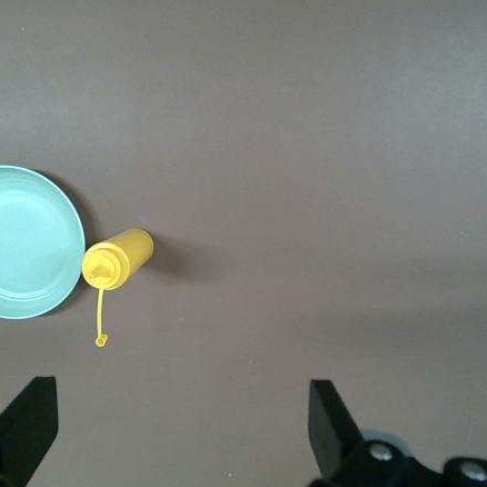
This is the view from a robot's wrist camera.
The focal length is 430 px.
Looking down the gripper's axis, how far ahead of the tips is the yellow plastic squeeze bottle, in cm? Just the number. 25.0
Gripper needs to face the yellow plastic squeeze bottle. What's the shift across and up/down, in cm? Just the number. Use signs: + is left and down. 8.2, -0.6
